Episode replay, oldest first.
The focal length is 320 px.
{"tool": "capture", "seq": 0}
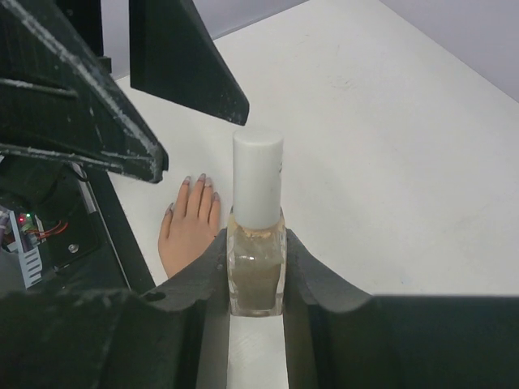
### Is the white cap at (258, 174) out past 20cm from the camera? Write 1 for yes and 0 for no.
0

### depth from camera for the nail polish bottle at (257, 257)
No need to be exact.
11cm.

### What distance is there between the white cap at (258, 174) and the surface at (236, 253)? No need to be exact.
3cm.

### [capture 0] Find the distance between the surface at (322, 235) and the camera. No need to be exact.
47cm.

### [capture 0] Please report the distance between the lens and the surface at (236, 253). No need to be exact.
11cm.

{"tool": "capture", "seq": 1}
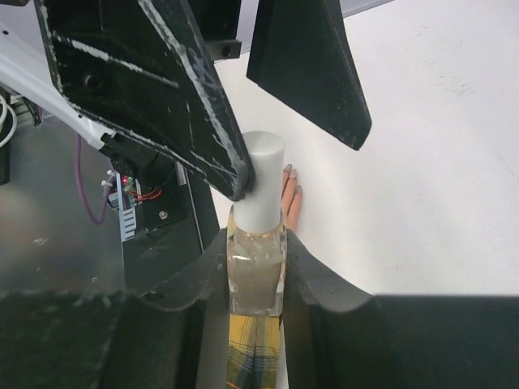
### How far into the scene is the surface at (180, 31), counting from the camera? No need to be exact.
9cm.

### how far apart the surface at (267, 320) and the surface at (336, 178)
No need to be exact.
25cm.

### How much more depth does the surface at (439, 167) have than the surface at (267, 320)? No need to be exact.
9cm.

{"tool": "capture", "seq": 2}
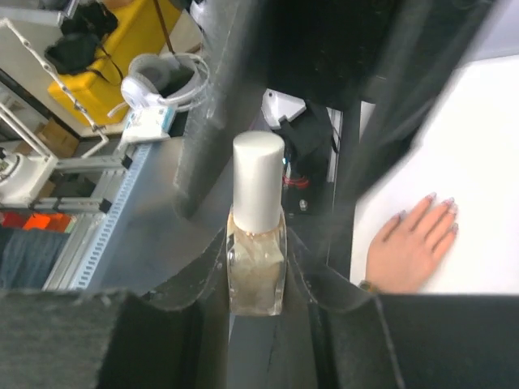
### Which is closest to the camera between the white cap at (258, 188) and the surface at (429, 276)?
The white cap at (258, 188).

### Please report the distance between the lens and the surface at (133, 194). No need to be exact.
72cm.

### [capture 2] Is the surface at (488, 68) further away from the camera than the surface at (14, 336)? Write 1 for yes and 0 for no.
1

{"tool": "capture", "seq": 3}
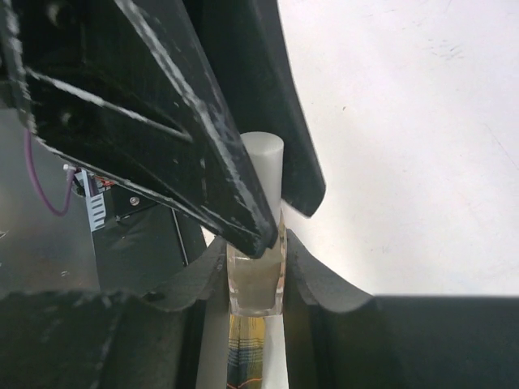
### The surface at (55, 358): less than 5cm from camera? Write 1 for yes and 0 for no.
1

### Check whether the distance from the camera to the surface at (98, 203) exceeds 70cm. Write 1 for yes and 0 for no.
0

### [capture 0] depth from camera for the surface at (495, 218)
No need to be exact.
47cm.

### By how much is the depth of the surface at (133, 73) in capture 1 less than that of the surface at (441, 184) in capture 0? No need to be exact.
40cm.

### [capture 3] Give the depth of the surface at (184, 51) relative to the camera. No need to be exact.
8cm.

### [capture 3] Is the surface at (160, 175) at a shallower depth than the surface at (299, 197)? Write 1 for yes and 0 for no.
1

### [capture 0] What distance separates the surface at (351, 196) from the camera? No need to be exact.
50cm.

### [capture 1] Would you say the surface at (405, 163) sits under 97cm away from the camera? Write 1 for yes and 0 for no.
1

